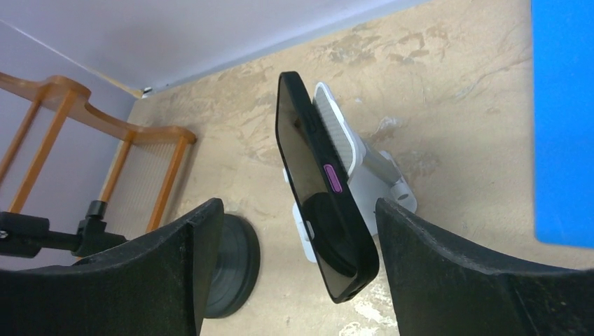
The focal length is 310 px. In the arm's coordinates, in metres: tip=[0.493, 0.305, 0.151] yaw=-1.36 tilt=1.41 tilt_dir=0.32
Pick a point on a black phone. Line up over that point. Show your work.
Black phone: at (319, 183)
Going straight down, the gripper lands at: (326, 218)
Offset right in the picture ≈ -0.001 m
Offset up in the picture ≈ 0.020 m
Picture right, in the arm's axes = (cos(yaw), sin(yaw)) = (cos(-1.36), sin(-1.36)) = (0.209, -0.978)
Picture up, in the arm's axes = (-sin(yaw), cos(yaw)) = (0.978, 0.209)
Move = offset right × picture right + offset up × picture up = -0.001 × (0.209, -0.978) + 0.020 × (0.978, 0.209) = (0.019, 0.005) m
New position = tip + move = (0.493, 0.305) + (0.019, 0.005) = (0.512, 0.310) m
Distance to move = √(0.019² + 0.005²) = 0.01965 m
Lined up to begin with (within 0.02 m)? 0.01965 < 0.02, so yes
